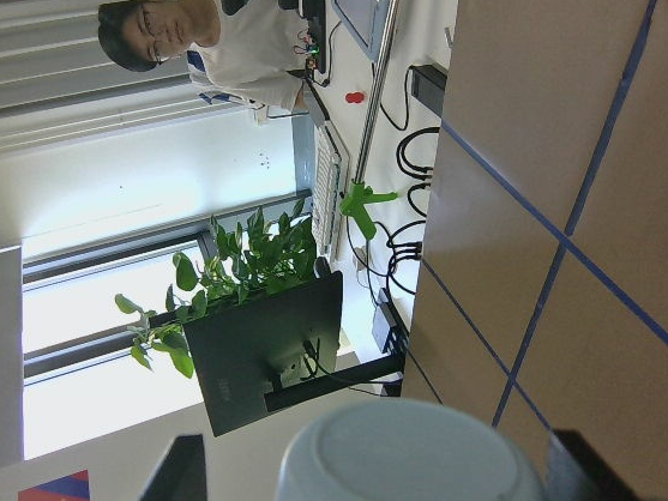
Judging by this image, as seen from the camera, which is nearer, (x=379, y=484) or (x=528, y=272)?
(x=379, y=484)

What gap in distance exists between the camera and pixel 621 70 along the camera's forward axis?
1.422ft

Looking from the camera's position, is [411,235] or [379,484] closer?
[379,484]

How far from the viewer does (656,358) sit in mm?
481

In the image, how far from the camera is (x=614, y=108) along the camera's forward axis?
450 millimetres

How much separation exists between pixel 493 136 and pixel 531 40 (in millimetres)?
119

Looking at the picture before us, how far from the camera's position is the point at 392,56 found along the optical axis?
938 mm

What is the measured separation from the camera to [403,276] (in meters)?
1.078

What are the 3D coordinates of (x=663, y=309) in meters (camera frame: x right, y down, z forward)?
(0.271, 0.049, 0.460)

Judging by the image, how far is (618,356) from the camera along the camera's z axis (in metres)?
0.525

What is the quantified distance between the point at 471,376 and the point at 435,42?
0.489m

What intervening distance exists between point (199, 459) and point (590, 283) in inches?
18.99

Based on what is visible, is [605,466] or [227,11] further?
[227,11]

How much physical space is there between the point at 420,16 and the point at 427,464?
805 millimetres

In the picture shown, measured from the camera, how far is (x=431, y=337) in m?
0.921

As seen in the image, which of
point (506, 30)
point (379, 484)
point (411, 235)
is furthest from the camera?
point (411, 235)

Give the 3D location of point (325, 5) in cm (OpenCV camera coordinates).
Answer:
(-1.8, -51.6, 116.5)

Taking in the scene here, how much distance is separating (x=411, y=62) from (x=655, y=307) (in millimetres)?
560

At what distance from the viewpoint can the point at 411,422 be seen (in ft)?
0.457

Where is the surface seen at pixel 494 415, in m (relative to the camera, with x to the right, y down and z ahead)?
(0.225, 0.231, 0.787)

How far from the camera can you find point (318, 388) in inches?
47.91

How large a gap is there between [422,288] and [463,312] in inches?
4.55

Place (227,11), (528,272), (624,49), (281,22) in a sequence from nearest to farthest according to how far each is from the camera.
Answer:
(624,49) < (528,272) < (227,11) < (281,22)
